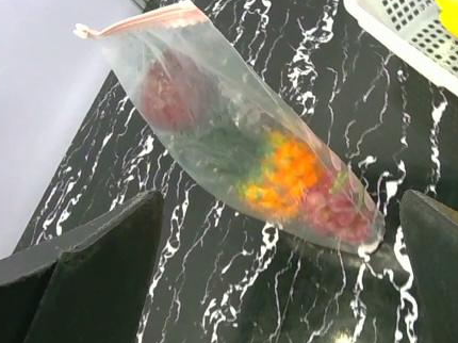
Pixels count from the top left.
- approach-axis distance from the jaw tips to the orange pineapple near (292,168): 0.152 m.
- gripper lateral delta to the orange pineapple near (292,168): Right 0.009 m.
